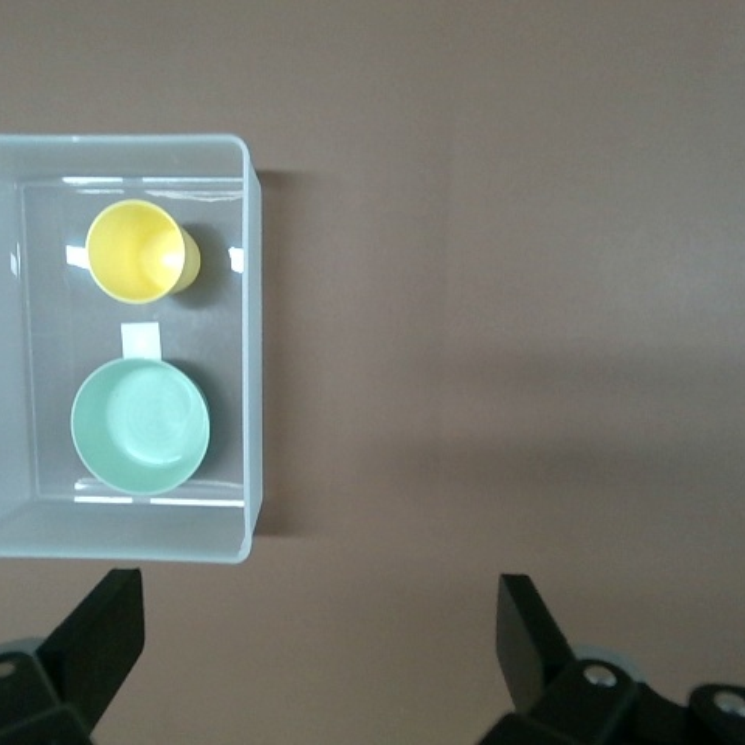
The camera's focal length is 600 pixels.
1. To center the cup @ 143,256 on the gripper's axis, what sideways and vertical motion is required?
The gripper should go 183 millimetres left and 138 millimetres up.
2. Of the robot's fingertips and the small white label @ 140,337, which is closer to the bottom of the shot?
The robot's fingertips are nearer the bottom of the shot than the small white label @ 140,337.
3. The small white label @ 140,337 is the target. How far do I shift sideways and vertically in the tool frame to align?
You'd move 192 millimetres left and 66 millimetres up.
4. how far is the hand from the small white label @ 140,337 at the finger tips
Distance is 443 millimetres.
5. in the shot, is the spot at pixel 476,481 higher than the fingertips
Yes.
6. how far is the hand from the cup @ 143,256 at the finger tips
Distance is 447 millimetres.
